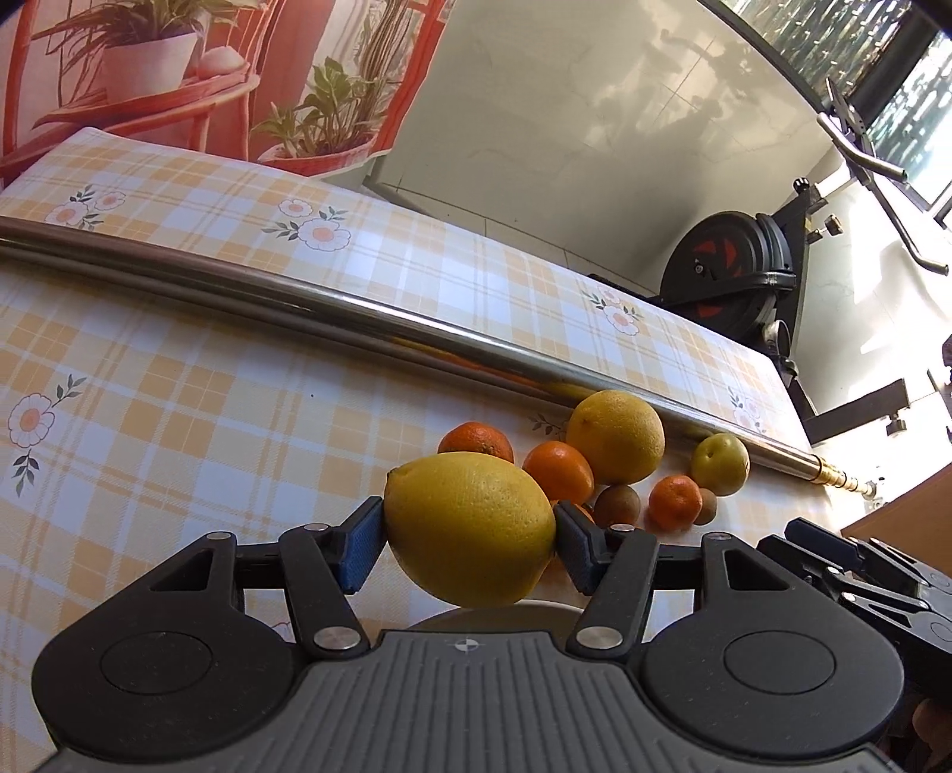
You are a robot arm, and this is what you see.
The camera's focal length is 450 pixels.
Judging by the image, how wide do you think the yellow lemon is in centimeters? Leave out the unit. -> 5.0
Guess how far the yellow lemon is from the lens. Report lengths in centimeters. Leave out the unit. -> 11.9
